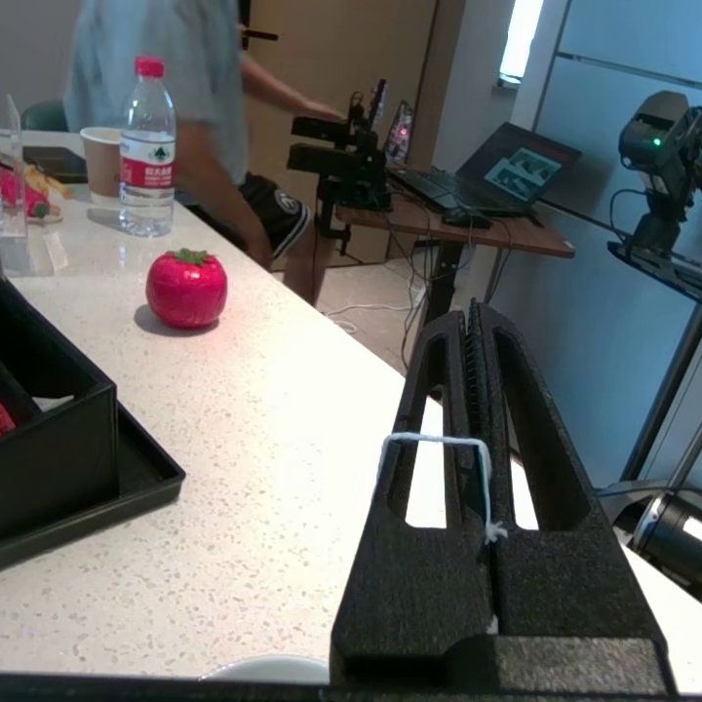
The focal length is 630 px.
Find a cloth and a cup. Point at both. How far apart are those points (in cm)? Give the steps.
Cloth: at (135, 30), depth ≈ 113.8 cm
Cup: at (99, 137), depth ≈ 83.5 cm
Offset in the image plane ≈ 31.3 cm
Depth offset = 113.8 - 83.5 = 30.3 cm
Distance = √(offset in the image plane² + depth offset²) = √(31.3² + 30.3²) = 43.6 cm
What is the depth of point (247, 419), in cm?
49.8
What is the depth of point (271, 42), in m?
2.393
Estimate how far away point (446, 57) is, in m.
2.979
